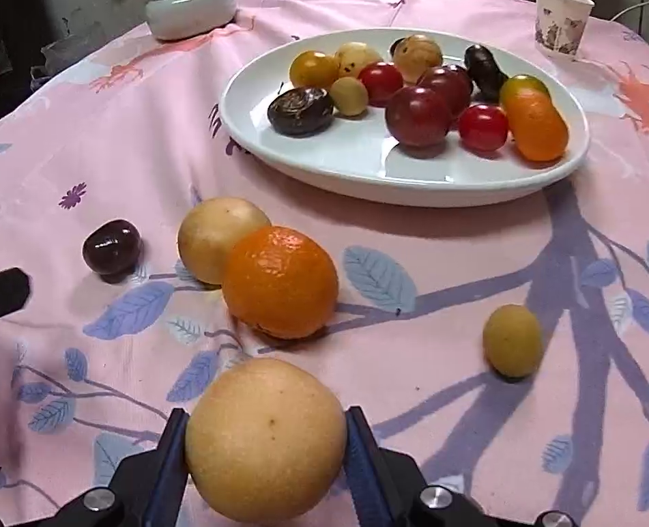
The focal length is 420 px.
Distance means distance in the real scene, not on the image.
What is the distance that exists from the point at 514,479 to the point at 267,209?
0.182 meters

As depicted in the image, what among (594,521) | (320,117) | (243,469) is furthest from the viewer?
(320,117)

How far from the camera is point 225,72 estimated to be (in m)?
0.374

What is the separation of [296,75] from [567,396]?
27.2 centimetres

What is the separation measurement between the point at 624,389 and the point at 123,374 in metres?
0.223

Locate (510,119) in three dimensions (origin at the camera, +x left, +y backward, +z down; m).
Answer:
(-0.115, -0.229, -0.090)

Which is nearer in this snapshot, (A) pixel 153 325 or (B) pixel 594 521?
(B) pixel 594 521

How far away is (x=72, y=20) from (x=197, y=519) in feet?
5.993

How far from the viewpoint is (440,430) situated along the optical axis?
14.3cm

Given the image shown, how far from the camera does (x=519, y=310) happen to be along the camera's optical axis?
0.153 meters

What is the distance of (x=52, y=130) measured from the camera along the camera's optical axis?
0.366 meters

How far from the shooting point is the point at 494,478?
0.419 ft

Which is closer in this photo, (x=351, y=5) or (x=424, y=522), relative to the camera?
(x=424, y=522)

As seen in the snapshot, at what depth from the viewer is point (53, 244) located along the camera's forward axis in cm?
23.7

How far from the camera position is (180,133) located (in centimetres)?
30.4

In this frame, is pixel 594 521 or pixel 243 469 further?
pixel 594 521

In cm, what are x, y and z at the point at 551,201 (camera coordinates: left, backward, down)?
(-13.6, -22.4, -4.0)

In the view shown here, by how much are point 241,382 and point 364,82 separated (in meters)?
0.251

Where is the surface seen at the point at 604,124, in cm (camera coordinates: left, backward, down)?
(-23.7, -28.2, -12.2)

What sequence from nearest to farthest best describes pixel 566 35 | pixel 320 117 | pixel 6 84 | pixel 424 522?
1. pixel 424 522
2. pixel 320 117
3. pixel 566 35
4. pixel 6 84

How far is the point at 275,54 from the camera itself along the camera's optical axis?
326mm

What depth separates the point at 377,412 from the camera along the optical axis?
0.150m

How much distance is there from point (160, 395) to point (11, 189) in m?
0.284
